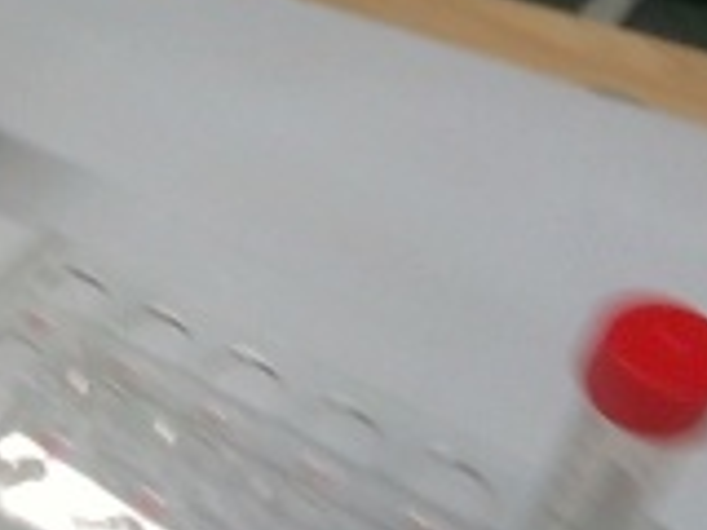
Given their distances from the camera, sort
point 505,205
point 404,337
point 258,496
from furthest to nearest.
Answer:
point 505,205 → point 404,337 → point 258,496

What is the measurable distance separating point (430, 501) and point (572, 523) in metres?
0.028

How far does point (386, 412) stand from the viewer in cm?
21.1

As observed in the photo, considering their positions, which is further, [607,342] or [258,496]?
[258,496]

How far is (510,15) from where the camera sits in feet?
1.713

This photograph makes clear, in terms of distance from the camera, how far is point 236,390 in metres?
0.211

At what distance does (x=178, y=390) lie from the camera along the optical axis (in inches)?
8.22

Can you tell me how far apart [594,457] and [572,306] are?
179 mm

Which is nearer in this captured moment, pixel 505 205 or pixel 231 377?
pixel 231 377

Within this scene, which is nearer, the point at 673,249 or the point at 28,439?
the point at 28,439

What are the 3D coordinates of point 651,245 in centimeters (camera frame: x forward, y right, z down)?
(36.8, 10.5, -0.8)

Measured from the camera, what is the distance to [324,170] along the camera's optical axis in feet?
1.245

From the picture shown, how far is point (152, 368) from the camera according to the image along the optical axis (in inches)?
8.34

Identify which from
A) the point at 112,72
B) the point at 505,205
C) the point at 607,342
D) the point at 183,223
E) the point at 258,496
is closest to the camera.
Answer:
the point at 607,342

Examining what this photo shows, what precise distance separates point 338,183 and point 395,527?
7.92 inches

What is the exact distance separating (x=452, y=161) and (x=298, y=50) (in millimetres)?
99

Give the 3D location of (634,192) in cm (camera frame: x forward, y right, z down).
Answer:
(39.0, 10.5, -2.9)

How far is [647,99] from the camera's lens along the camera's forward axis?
0.474m

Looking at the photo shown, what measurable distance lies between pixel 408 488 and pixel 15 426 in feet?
0.268

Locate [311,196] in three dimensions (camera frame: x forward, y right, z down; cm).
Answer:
(36.8, -1.7, -2.6)

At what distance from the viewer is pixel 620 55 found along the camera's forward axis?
502mm

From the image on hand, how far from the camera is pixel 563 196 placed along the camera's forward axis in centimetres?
38.4

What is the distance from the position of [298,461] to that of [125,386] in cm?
4.1
